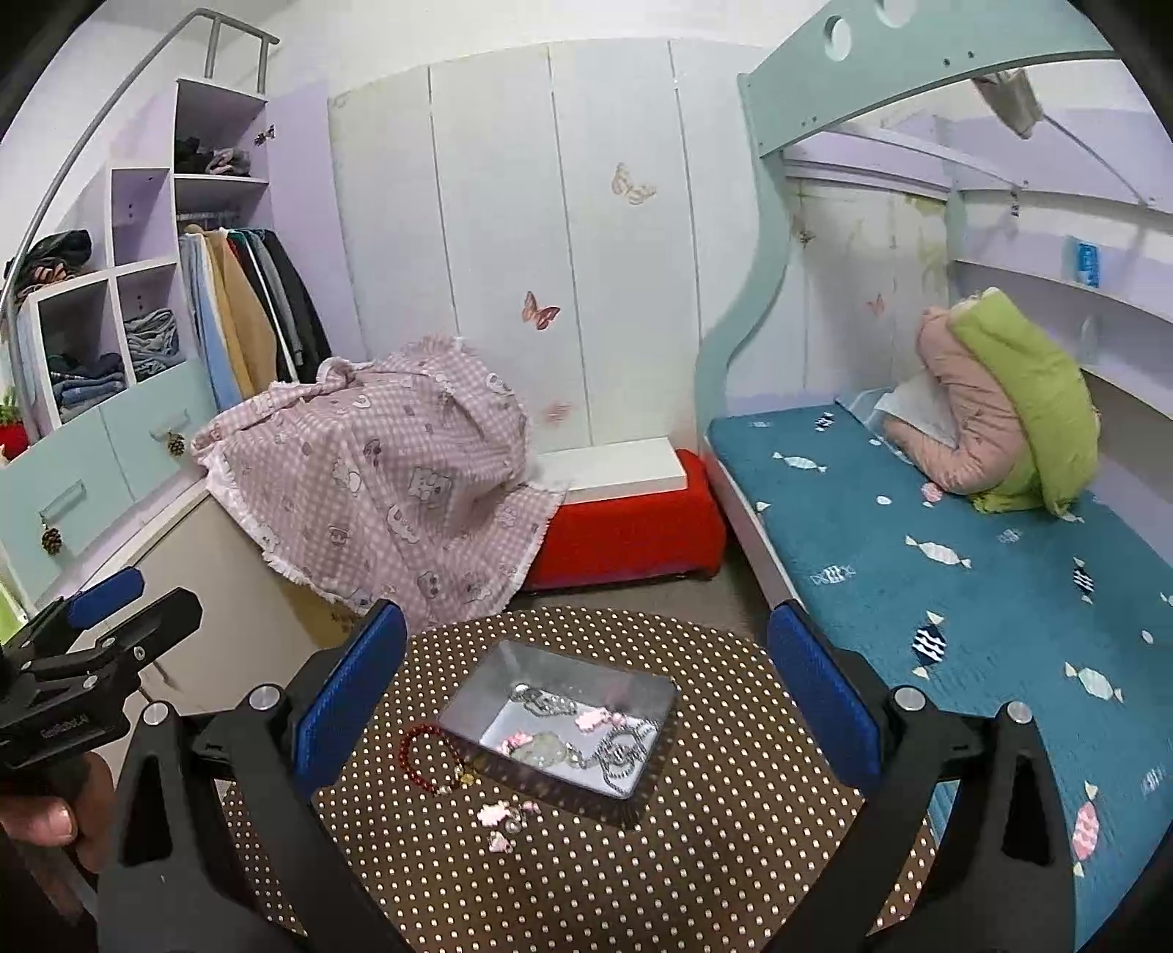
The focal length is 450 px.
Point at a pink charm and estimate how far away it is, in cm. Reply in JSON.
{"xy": [490, 815], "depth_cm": 24.6}
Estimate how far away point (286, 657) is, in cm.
95.6
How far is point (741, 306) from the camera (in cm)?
135.6
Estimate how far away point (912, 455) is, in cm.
107.3
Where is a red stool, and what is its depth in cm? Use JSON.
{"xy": [657, 534], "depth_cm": 133.9}
